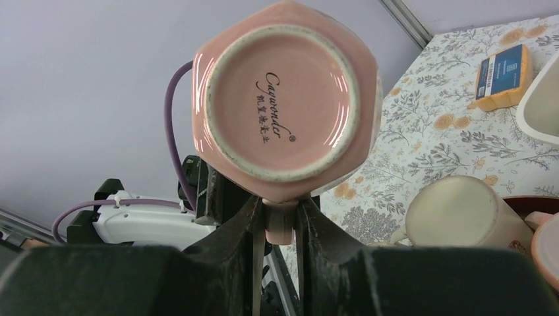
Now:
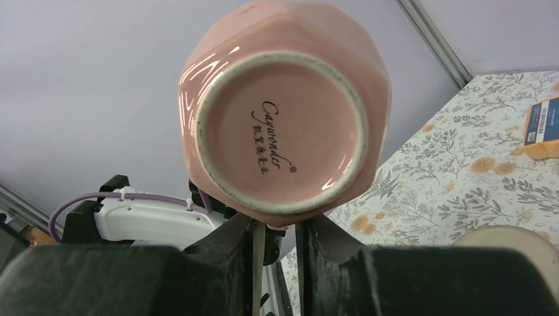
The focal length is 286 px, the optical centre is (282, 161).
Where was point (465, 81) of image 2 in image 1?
[425, 41]
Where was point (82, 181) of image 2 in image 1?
[71, 188]
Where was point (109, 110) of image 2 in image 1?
[84, 116]
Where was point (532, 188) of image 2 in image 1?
[484, 138]
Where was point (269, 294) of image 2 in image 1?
[269, 268]
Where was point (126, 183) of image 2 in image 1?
[120, 187]
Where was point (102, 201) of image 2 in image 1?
[98, 210]
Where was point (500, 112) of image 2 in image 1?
[456, 70]
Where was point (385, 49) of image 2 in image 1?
[347, 18]
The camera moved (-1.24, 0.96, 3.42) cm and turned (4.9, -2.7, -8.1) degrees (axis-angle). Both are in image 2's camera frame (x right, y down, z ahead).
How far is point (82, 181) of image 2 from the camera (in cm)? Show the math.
Same point in image 1: (71, 188)
Lens distortion: small
Corrected for the turn = (71, 188) rotated by (-4.9, 2.7, 8.1) degrees = (86, 183)
Disparity in x = 86 - 82 = 4 px, too small to triangulate
Depth by eye ≈ 70.9 cm
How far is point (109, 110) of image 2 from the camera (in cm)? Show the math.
Same point in image 1: (84, 116)
Lens distortion: small
Corrected for the turn = (84, 116) rotated by (-4.9, 2.7, 8.1) degrees = (112, 116)
Disparity in y = 116 - 110 = 6 px, too small to triangulate
Depth by eye ≈ 67.6 cm
